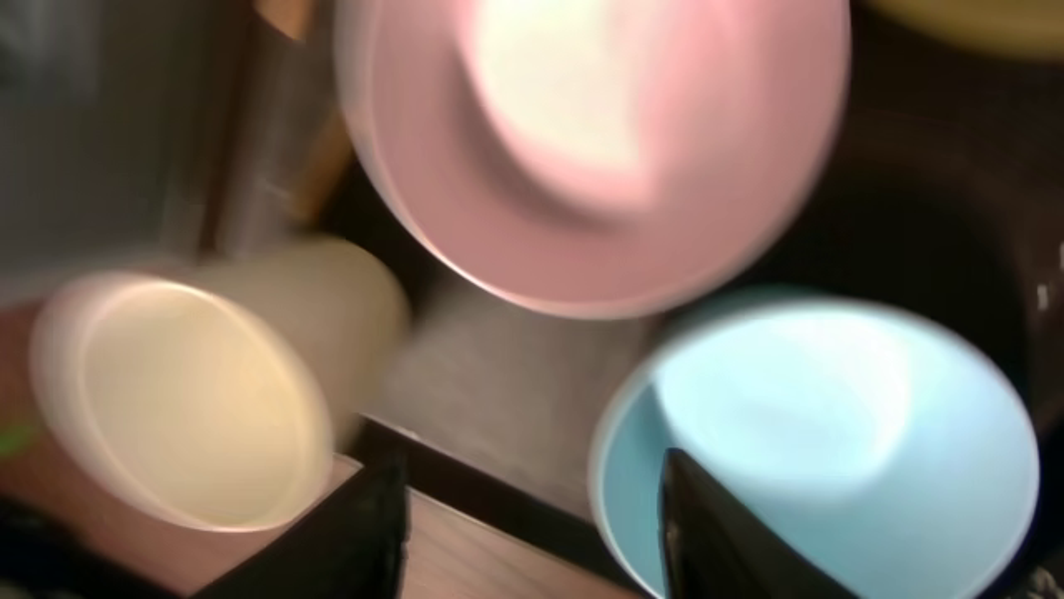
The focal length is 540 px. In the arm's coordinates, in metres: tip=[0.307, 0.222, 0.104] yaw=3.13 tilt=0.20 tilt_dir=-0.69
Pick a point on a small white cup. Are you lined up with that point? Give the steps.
Small white cup: pixel (185, 400)
Going straight down, the gripper lands at: (576, 301)
Offset right in the image ≈ -0.108 m
Offset up in the image ≈ -0.014 m
Image right, in the arm's axes = (cos(yaw), sin(yaw)) = (cos(3.13), sin(3.13)) = (-1.000, 0.012)
Image up, in the arm's axes = (-sin(yaw), cos(yaw)) = (-0.012, -1.000)
Move = offset right × image right + offset up × image up = -0.108 × (-1.000, 0.012) + (-0.014) × (-0.012, -1.000) = (0.108, 0.013) m
Goal = tip + move = (0.307, 0.222) + (0.108, 0.013) = (0.415, 0.235) m
Distance to move = √(0.108² + 0.013²) = 0.109 m
Lined up (within 0.02 m)? 0.109 ≥ 0.02, so no
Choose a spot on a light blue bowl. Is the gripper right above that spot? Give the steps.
Light blue bowl: pixel (832, 450)
Going straight down, the gripper lands at: (576, 301)
Offset right in the image ≈ 0.096 m
Offset up in the image ≈ -0.049 m
Image right, in the arm's axes = (cos(yaw), sin(yaw)) = (cos(3.13), sin(3.13)) = (-1.000, 0.012)
Image up, in the arm's axes = (-sin(yaw), cos(yaw)) = (-0.012, -1.000)
Move = offset right × image right + offset up × image up = 0.096 × (-1.000, 0.012) + (-0.049) × (-0.012, -1.000) = (-0.095, 0.050) m
Goal = tip + move = (0.307, 0.222) + (-0.095, 0.050) = (0.212, 0.272) m
Distance to move = √((-0.095)² + 0.050²) = 0.107 m
Lined up (within 0.02 m)? 0.107 ≥ 0.02, so no
